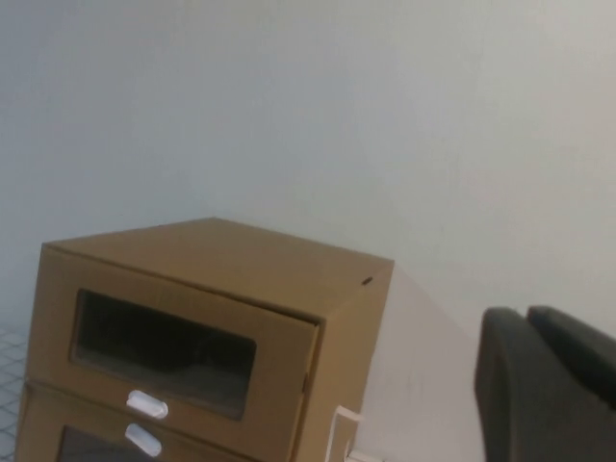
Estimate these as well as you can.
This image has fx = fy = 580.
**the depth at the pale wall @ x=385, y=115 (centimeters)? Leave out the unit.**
74.8

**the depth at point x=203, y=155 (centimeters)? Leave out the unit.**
83.7

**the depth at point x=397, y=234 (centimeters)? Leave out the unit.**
75.9

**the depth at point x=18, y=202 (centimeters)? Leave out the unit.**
94.8

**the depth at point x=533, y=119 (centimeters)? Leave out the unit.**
69.5

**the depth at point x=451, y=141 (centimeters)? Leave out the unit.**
72.5

